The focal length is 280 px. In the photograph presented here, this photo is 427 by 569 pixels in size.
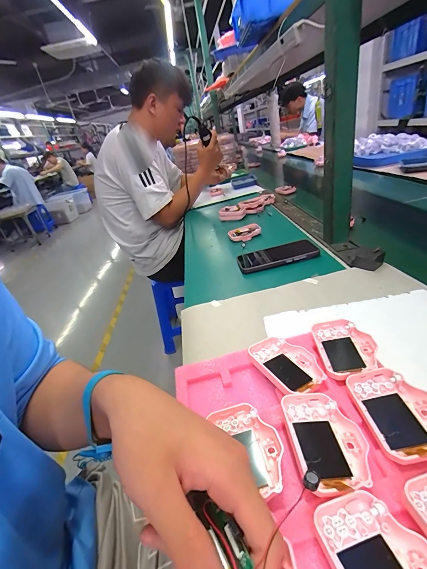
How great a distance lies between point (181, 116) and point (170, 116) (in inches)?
2.37

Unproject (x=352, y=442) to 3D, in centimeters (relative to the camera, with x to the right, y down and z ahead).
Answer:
(12.1, 13.8, 24.6)

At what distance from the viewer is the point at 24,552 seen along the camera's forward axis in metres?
0.234

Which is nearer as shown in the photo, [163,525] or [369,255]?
[163,525]

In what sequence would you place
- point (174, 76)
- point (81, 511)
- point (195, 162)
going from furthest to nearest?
point (195, 162)
point (174, 76)
point (81, 511)

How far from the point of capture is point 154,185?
104.5cm

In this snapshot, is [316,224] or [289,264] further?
[316,224]

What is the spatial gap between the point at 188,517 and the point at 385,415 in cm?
19.7

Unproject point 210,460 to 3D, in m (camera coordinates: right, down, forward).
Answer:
(-0.002, 0.109, 0.175)

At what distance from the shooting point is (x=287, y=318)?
43.7 cm

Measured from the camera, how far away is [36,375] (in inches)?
12.83

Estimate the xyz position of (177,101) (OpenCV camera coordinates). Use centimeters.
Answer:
(-13.9, -70.7, 108.6)

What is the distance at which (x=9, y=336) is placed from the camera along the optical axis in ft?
0.928

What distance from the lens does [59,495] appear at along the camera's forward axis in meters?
0.293

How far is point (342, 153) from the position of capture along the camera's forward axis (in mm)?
521

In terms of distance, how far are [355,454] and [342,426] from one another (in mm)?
24

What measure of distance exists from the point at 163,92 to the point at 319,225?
844mm

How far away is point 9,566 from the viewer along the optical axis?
0.708ft

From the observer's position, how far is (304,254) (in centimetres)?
56.7

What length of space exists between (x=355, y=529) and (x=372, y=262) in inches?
15.79

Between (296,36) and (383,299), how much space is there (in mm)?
608

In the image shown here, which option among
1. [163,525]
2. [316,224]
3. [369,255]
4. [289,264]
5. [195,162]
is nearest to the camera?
[163,525]

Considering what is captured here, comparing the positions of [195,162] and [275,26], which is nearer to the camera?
[275,26]
